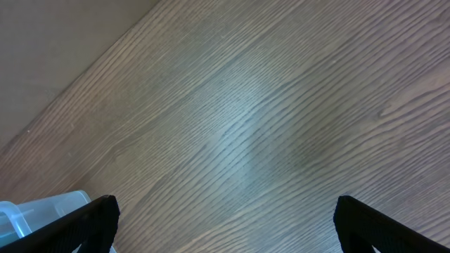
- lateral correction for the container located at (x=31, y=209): left
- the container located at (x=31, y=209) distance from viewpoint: 330 millimeters
